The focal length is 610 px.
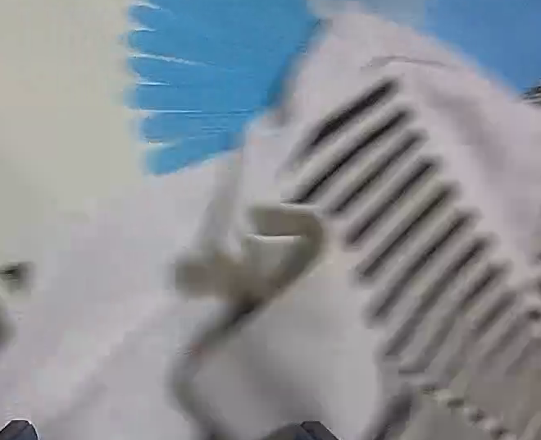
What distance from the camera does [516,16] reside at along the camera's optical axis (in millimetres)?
546

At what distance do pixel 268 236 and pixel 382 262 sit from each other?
59mm

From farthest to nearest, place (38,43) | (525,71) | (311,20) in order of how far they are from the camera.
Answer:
(525,71)
(311,20)
(38,43)

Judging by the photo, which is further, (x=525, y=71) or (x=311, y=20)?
(x=525, y=71)

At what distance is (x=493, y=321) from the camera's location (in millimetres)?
295

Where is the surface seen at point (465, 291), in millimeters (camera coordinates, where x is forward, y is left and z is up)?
(289, -96, -33)

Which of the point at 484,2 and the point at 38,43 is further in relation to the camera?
the point at 484,2

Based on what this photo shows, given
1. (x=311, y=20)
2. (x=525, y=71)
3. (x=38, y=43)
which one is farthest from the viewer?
(x=525, y=71)

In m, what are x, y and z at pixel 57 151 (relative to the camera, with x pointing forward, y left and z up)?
(0.220, 0.079, 0.027)

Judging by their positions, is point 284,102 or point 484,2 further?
point 484,2

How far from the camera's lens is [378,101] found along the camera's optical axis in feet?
0.940

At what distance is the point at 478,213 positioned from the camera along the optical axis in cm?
31.4

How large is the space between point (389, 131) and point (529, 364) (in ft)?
0.472

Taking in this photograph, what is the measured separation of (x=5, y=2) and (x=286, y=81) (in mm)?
133

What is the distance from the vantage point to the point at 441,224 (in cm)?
29.3

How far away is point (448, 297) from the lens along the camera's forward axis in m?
0.282

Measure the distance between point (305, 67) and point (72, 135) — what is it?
110mm

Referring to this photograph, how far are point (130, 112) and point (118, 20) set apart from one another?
47 mm

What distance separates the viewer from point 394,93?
0.296 metres

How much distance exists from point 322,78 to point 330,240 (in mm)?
77

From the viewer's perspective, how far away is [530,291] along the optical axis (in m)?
0.324

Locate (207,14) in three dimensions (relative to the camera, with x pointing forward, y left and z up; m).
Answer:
(0.276, 0.027, 0.097)

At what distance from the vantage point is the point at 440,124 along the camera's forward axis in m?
0.318
